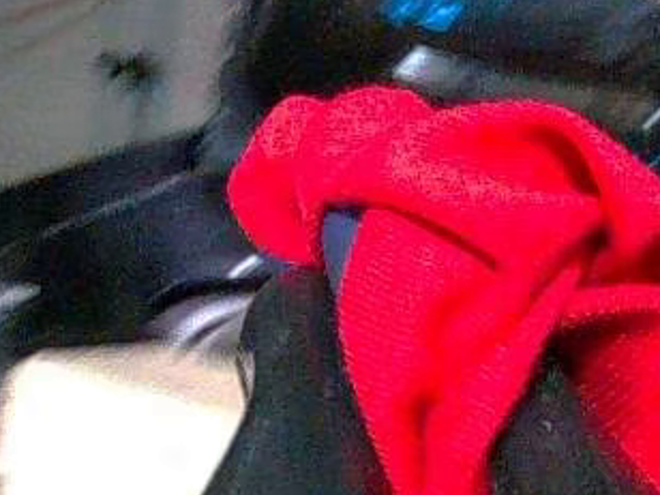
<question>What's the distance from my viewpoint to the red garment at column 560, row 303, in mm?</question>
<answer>74 millimetres</answer>
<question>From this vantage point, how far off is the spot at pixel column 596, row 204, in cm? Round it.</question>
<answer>8 centimetres</answer>
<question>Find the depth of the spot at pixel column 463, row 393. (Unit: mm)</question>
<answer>68 millimetres</answer>
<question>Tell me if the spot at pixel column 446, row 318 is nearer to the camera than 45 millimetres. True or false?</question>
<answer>false</answer>
